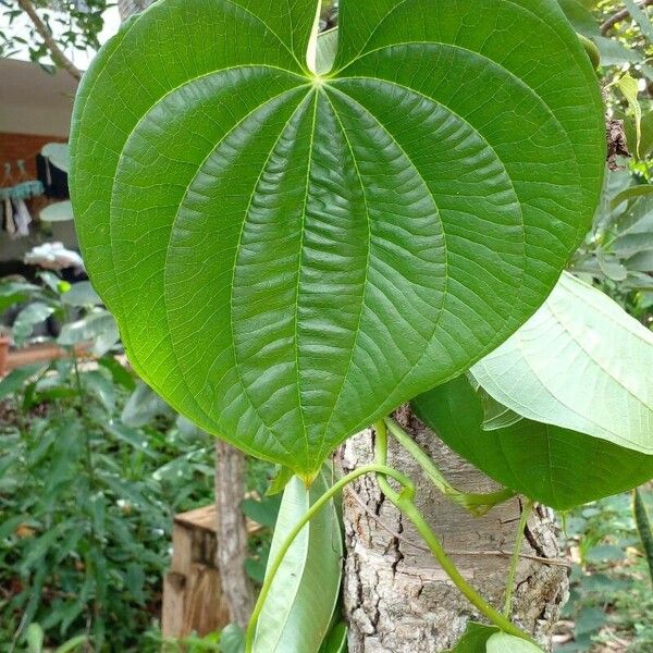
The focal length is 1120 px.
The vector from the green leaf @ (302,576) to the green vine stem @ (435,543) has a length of 97 mm.
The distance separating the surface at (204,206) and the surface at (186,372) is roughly 73 mm.
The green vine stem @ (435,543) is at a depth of 536 mm.
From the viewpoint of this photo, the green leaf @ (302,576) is 601 mm away.
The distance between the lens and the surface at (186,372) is 491 mm.
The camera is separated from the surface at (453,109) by 475 mm.
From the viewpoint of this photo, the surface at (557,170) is 467 mm away.
